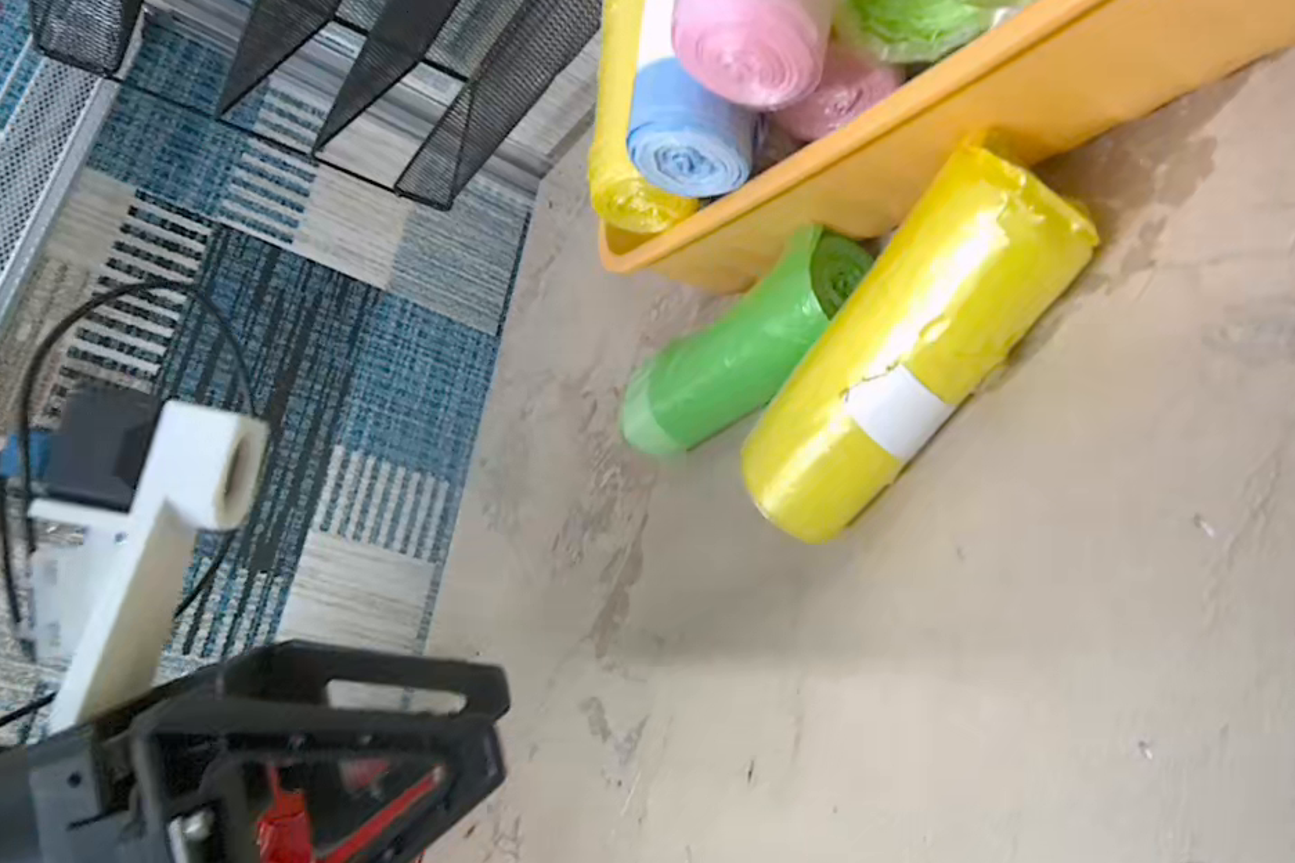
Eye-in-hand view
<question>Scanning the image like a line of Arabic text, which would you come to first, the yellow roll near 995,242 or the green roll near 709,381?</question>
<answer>the yellow roll</answer>
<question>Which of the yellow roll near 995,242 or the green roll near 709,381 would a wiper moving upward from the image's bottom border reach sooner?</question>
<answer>the green roll</answer>
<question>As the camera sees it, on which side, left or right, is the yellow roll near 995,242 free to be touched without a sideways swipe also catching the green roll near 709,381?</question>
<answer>right</answer>
